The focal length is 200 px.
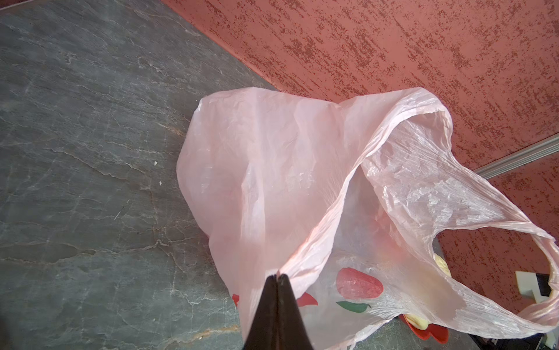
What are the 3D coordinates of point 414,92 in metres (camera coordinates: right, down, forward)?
(0.118, -0.065, 0.168)

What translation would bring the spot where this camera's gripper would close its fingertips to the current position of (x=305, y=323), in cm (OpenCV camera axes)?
(3.3, 10.8, 12.9)

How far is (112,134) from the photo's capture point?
0.258m

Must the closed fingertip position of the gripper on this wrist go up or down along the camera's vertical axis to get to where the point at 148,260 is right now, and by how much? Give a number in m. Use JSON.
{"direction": "down", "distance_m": 0.038}

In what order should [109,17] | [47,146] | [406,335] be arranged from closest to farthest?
[47,146] → [109,17] → [406,335]

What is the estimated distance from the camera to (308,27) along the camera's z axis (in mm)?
467

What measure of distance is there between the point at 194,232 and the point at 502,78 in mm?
780

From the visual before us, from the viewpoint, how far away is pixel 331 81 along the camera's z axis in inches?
21.75

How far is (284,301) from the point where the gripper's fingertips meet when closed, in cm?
1.9

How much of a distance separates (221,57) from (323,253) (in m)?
0.499

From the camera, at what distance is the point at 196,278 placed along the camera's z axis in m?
0.236

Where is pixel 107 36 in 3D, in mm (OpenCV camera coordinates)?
(-279, -213, 323)

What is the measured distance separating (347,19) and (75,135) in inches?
21.13

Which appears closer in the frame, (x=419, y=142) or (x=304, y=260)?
(x=304, y=260)

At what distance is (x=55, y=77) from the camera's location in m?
0.250

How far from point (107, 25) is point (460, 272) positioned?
1.124m

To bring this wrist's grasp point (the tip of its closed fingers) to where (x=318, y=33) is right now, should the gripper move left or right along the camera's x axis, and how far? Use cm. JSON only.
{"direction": "right", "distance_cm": 10.0}

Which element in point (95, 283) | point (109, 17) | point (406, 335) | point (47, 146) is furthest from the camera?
point (406, 335)

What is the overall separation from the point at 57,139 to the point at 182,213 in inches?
6.11

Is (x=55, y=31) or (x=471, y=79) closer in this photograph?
(x=55, y=31)

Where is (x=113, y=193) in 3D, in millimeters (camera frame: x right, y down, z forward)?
(-190, 21, 229)

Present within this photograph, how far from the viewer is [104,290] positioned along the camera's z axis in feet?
0.619

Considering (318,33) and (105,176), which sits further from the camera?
(318,33)

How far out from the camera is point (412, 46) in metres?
0.468

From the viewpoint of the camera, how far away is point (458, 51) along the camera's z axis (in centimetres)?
46.3

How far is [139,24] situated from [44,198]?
345 mm

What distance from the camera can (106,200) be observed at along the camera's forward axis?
222mm
